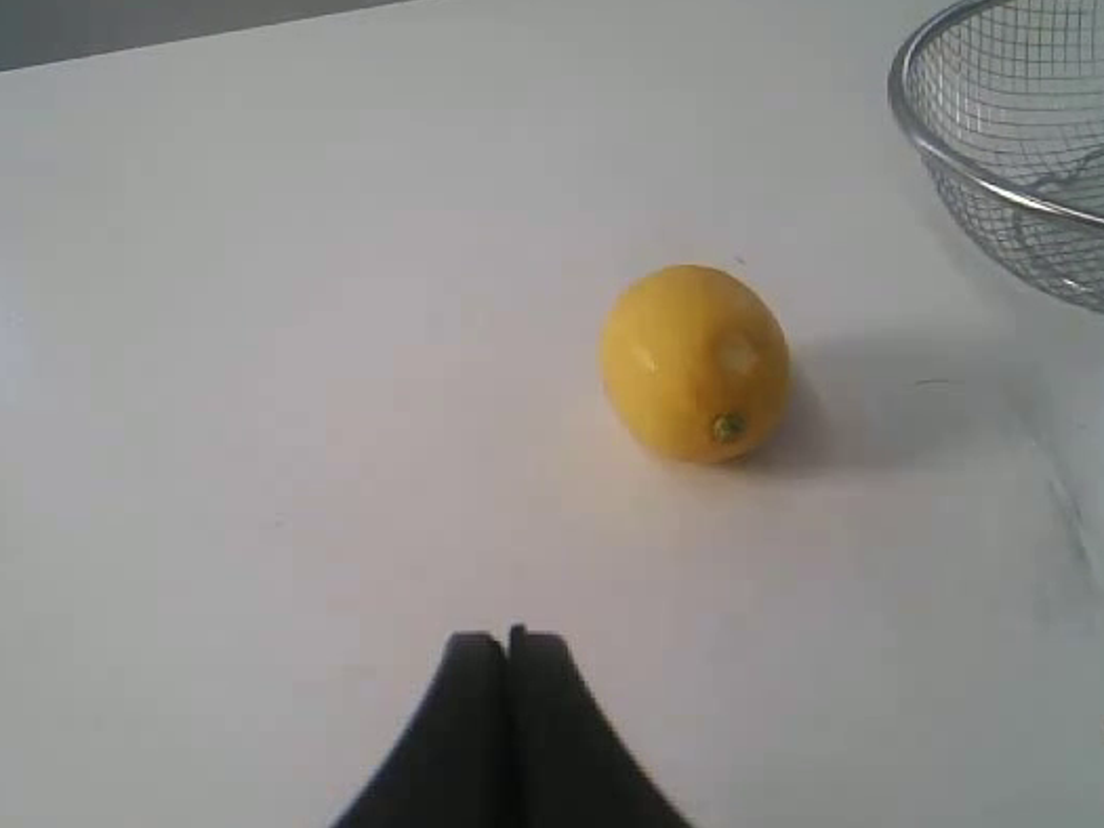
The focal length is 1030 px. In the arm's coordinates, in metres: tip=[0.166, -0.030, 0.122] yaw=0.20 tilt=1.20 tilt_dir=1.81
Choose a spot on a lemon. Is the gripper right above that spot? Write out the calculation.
Lemon: pixel (699, 362)
Where the gripper would land: below the picture
Offset right in the picture ≈ 0.048 m
Offset up in the picture ≈ 0.155 m
Picture right, in the arm's axes = (cos(yaw), sin(yaw)) = (cos(0.20), sin(0.20)) = (0.980, 0.199)
Picture up, in the arm's axes = (-sin(yaw), cos(yaw)) = (-0.199, 0.980)
Move = offset right · picture right + offset up · picture up = 0.048 · (0.980, 0.199) + 0.155 · (-0.199, 0.980) = (0.016, 0.161) m
Goal = tip + move = (0.166, -0.030) + (0.016, 0.161) = (0.182, 0.131) m
Length of the move = √(0.016² + 0.161²) = 0.162 m
Lined up (within 0.02 m)? 0.162 ≥ 0.02, so no
